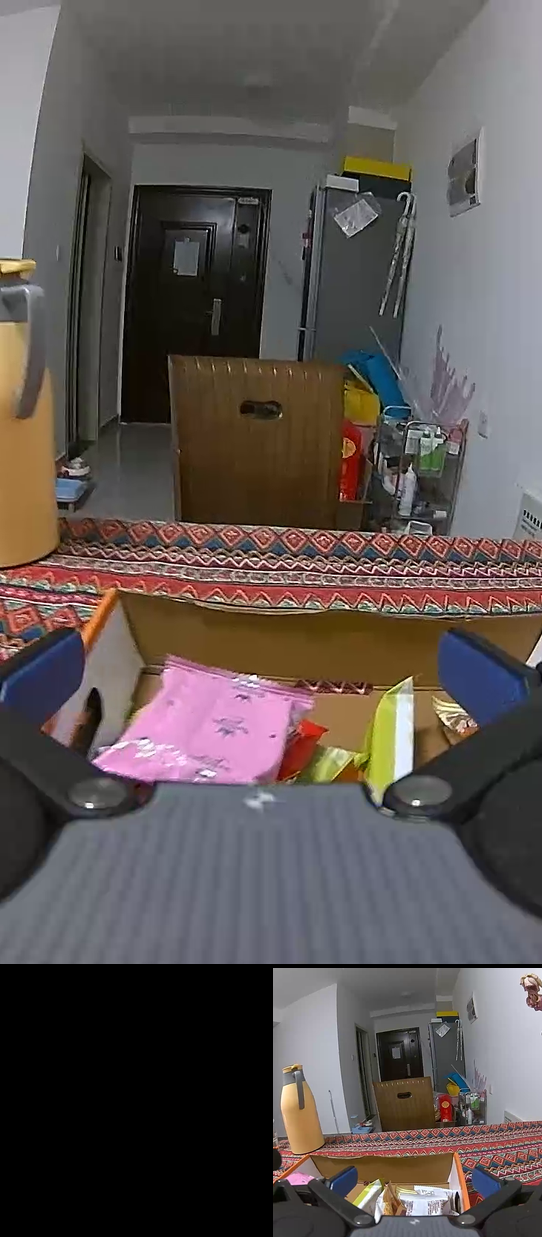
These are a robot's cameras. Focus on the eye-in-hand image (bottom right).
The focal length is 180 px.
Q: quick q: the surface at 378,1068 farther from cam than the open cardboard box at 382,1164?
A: yep
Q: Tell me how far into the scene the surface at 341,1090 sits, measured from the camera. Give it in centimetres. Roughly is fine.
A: 268 centimetres
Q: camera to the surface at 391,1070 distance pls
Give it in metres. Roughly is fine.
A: 4.78 metres
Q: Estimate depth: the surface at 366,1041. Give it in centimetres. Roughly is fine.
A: 391 centimetres
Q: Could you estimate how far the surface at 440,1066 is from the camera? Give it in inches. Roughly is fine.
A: 115 inches
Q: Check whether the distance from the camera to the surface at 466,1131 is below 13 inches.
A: nope
